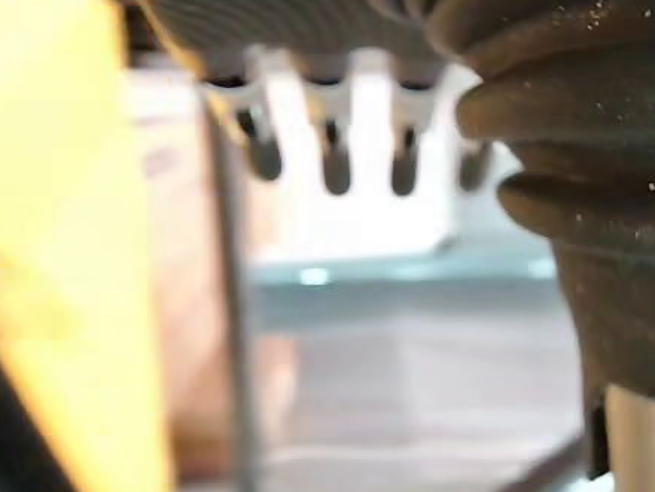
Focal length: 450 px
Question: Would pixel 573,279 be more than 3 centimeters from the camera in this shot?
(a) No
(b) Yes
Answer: b

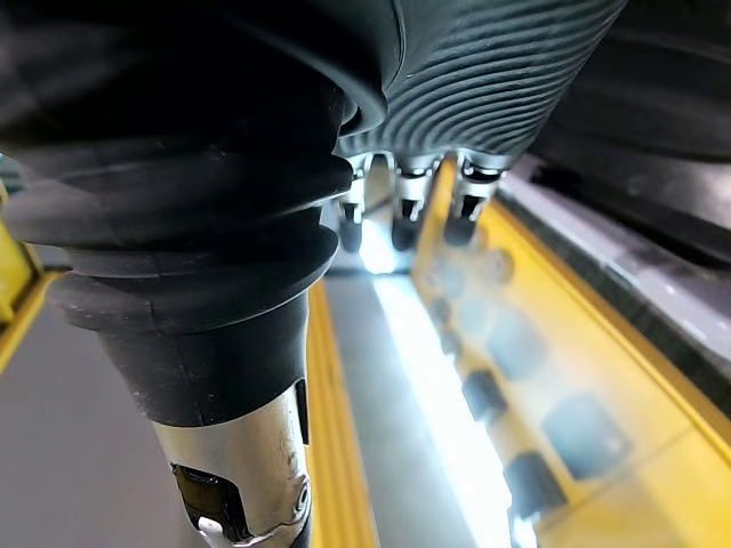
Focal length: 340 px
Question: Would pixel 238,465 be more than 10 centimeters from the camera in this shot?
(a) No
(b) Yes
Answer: a

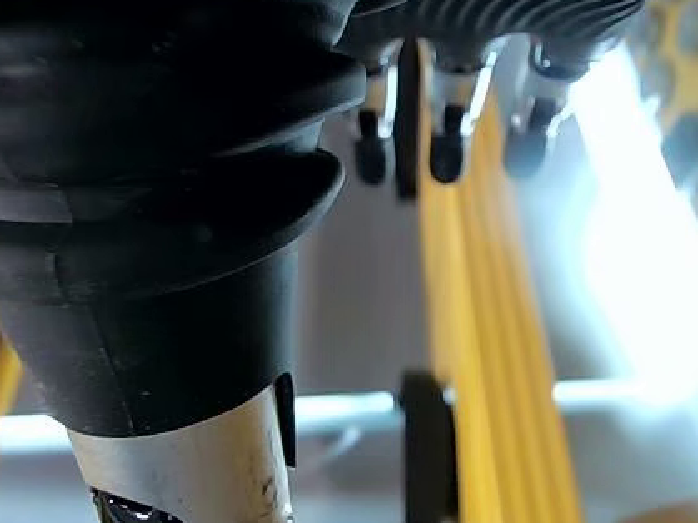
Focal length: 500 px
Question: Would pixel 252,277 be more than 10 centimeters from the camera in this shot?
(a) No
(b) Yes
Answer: a

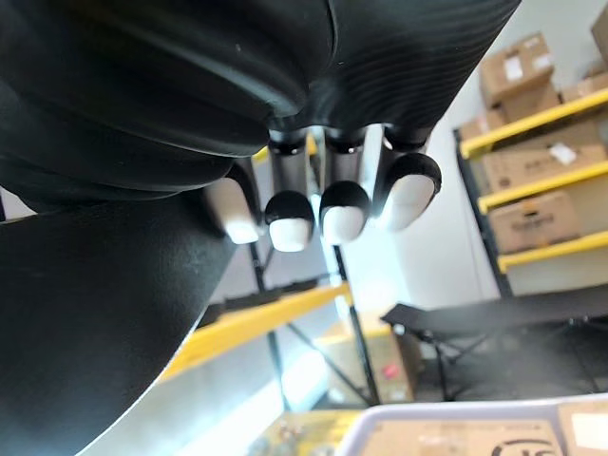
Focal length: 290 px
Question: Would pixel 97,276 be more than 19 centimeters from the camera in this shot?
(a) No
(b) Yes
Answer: a

